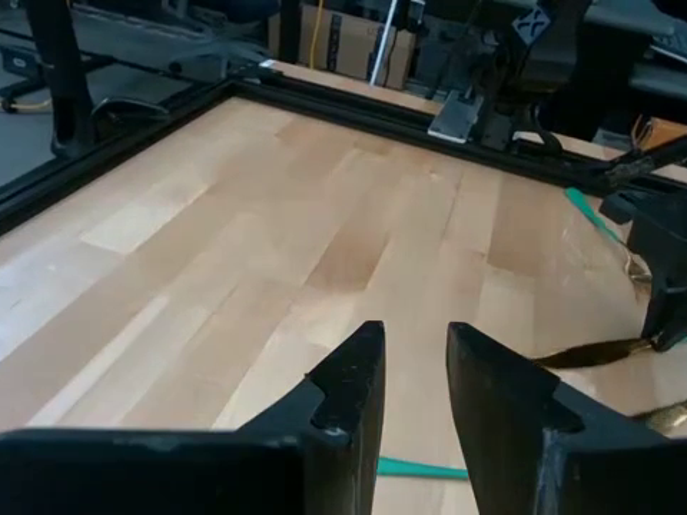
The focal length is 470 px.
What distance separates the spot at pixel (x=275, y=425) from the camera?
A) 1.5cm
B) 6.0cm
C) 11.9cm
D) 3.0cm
B
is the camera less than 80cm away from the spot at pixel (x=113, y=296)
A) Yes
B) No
A
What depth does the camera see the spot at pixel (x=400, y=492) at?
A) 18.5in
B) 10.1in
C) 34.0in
B
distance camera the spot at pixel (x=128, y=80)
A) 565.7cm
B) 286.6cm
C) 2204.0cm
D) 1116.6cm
B
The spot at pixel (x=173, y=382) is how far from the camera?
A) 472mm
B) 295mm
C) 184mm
B
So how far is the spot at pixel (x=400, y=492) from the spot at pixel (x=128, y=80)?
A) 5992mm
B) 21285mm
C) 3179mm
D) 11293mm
C
